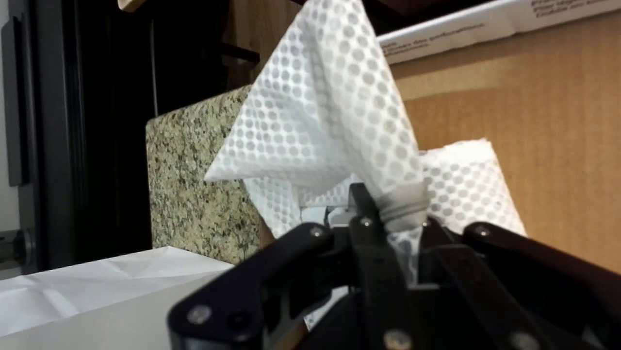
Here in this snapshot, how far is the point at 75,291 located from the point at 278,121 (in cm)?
23.3

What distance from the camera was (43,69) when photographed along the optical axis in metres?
1.14

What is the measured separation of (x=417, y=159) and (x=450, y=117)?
9.3cm

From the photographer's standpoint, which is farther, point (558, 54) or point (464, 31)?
point (464, 31)

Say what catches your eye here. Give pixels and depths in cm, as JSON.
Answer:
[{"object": "bunched cloth", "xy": [359, 97], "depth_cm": 13.6}]

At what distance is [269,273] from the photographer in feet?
0.32

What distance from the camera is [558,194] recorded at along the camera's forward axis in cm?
18.1

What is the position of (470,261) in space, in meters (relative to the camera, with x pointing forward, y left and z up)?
(0.098, -0.043, -0.023)

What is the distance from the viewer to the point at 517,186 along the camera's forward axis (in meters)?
0.19

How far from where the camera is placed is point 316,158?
0.17 meters

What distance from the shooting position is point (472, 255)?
3.96 inches

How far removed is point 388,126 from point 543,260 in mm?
66

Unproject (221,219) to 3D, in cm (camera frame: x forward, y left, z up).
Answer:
(37.2, 9.5, -4.6)

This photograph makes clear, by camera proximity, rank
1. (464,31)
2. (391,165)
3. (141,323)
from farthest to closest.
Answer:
(141,323)
(464,31)
(391,165)

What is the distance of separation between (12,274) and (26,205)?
0.24 metres

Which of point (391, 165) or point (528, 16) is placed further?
point (528, 16)

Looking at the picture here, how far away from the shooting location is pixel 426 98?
221mm

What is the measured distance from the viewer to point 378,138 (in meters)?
0.14
